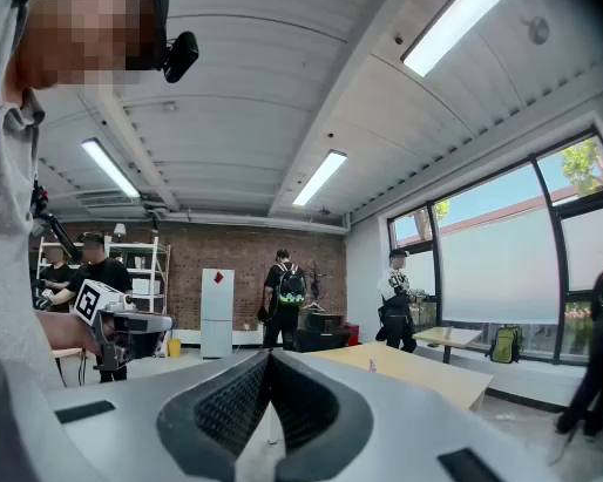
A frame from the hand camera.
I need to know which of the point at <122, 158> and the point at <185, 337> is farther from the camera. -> point at <185, 337>
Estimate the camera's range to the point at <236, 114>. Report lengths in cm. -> 151
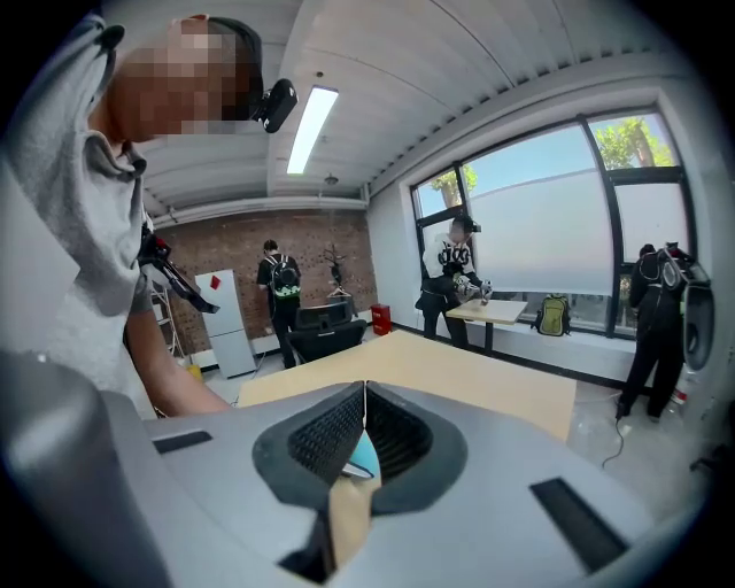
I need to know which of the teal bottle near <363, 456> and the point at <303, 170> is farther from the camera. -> point at <303, 170>
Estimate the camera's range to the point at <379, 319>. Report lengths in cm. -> 304
